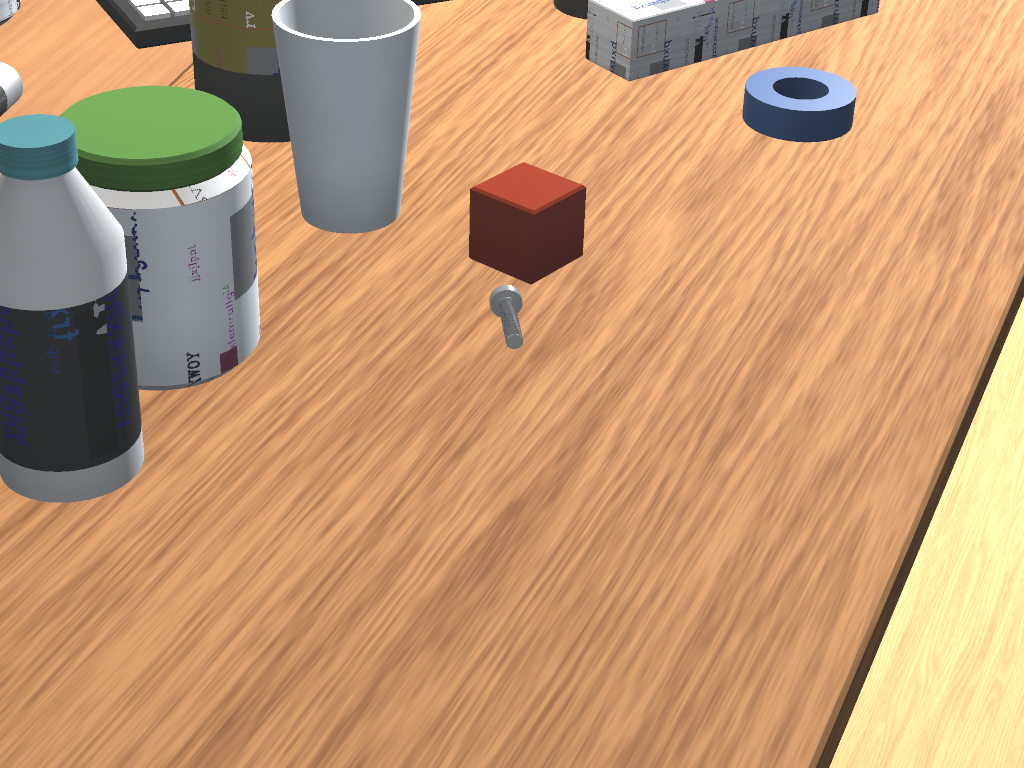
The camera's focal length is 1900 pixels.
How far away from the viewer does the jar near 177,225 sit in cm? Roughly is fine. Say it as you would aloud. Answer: Seventy-eight centimetres.
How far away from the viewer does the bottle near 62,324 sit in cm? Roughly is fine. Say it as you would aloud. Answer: Seventy-two centimetres.
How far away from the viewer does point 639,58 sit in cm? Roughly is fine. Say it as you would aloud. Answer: One hundred thirteen centimetres.
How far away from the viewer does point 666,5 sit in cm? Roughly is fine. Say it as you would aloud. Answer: One hundred thirteen centimetres.
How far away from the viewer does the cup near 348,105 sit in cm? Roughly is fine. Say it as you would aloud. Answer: Ninety-one centimetres.
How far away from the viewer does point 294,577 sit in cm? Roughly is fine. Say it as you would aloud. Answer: Seventy-two centimetres.
